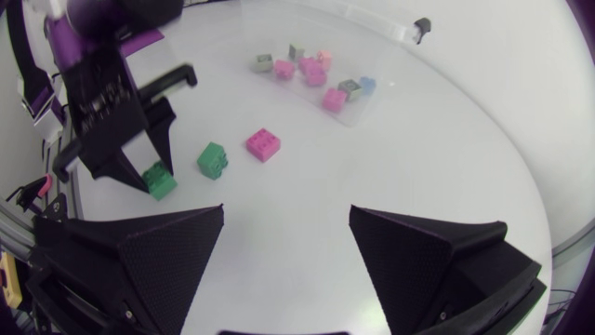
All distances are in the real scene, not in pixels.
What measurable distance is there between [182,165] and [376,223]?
0.25m

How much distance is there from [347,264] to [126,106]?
241mm

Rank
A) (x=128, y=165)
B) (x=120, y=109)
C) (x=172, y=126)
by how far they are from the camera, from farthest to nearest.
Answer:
(x=172, y=126)
(x=128, y=165)
(x=120, y=109)

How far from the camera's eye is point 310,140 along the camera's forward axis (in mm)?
296

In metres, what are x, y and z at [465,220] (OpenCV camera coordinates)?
(0.275, 0.099, 0.234)

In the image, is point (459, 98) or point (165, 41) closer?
point (459, 98)

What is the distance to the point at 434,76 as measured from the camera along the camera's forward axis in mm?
476

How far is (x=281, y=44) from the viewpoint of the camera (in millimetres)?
287

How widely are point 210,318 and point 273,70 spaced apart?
1.199ft

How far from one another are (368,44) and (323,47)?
0.219ft

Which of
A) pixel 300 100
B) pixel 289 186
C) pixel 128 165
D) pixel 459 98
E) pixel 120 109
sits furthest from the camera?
pixel 459 98

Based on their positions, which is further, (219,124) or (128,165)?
(219,124)

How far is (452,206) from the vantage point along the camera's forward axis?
248 mm

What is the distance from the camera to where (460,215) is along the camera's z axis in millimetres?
239

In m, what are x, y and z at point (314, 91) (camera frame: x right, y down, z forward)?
(0.040, -0.101, 0.317)

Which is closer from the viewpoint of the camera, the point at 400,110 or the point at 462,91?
the point at 400,110

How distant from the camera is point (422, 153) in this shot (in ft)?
0.99

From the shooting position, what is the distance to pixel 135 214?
20.9cm

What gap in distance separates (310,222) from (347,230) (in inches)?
1.70

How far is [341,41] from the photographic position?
0.22 m

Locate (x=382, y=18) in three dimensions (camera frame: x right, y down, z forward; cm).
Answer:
(9.0, -13.3, 15.7)

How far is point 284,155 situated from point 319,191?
0.07 metres

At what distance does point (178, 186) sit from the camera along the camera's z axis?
239 millimetres
